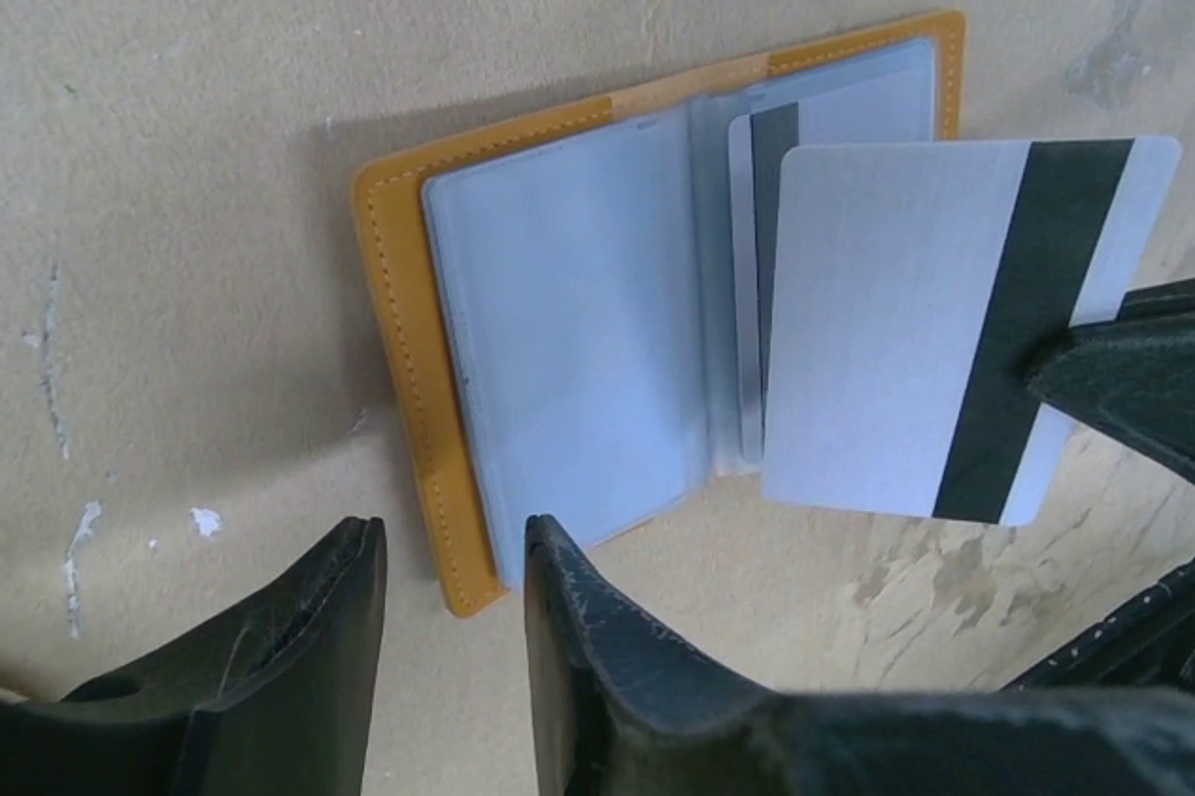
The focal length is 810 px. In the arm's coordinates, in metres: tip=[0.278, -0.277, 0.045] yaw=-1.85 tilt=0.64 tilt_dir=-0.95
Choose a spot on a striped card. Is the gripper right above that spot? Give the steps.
Striped card: at (958, 248)
Spot straight below the gripper: (414, 488)
Offset right in the picture ≈ 0.076 m
Offset up in the picture ≈ 0.053 m
Picture right, in the arm's axes = (cos(yaw), sin(yaw)) = (cos(-1.85), sin(-1.85)) = (-0.276, -0.961)
Picture up, in the arm's axes = (-sin(yaw), cos(yaw)) = (0.961, -0.276)
Move = offset right * picture right + offset up * picture up = 0.076 * (-0.276, -0.961) + 0.053 * (0.961, -0.276) = (0.030, -0.088) m
Target = tip + move = (0.278, -0.277) + (0.030, -0.088) = (0.308, -0.365) m
Distance to move = sqrt(0.030^2 + (-0.088)^2) = 0.093 m
Lined up (within 0.02 m)? 0.093 >= 0.02, so no
